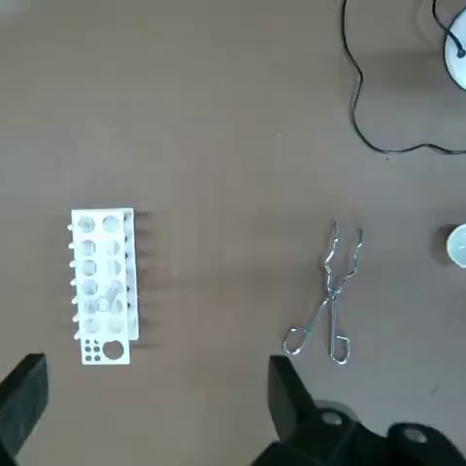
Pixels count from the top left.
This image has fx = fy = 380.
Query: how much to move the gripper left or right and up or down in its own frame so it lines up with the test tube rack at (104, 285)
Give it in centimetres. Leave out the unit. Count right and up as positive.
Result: (-10.5, -6.3)
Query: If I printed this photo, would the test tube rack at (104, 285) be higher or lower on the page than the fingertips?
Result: higher
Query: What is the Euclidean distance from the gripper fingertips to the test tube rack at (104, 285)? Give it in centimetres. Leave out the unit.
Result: 38.7
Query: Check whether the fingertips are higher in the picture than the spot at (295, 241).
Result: no
